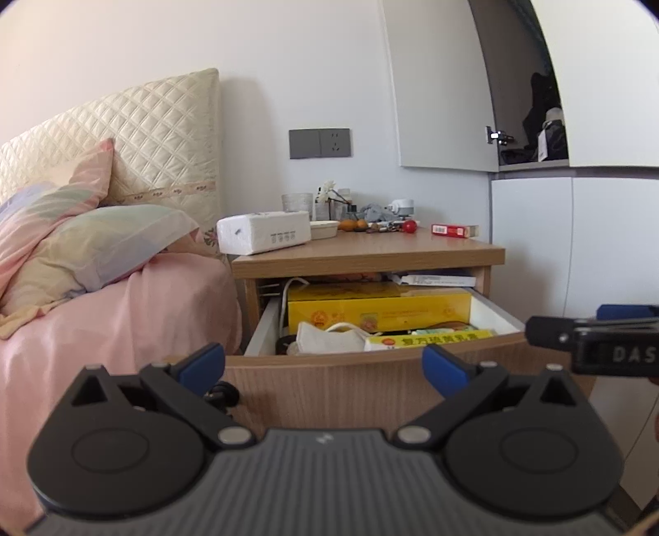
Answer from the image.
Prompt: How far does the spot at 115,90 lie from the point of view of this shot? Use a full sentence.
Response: From the lens, the spot at 115,90 is about 672 mm away.

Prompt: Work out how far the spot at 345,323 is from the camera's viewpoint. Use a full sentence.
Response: From the look of it, the spot at 345,323 is 404 mm from the camera.

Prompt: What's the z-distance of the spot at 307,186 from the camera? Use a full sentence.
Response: The z-distance from the camera to the spot at 307,186 is 840 mm.

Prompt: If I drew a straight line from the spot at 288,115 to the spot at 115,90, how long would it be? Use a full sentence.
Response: From the spot at 288,115 to the spot at 115,90 it is 609 mm.

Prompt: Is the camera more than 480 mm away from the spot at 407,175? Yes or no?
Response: yes

